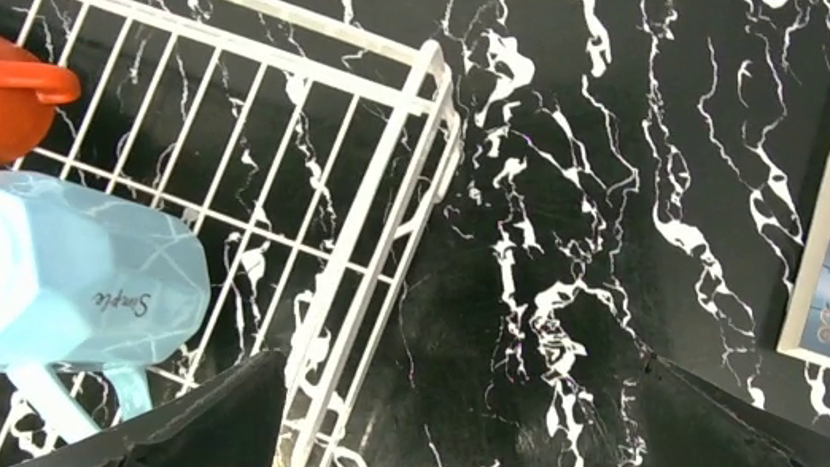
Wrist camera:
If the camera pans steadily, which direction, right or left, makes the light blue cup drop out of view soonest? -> right
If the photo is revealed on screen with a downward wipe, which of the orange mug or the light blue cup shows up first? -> the orange mug
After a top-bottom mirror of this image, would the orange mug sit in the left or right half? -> left
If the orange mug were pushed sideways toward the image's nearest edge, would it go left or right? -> left
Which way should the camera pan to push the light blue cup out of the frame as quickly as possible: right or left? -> right
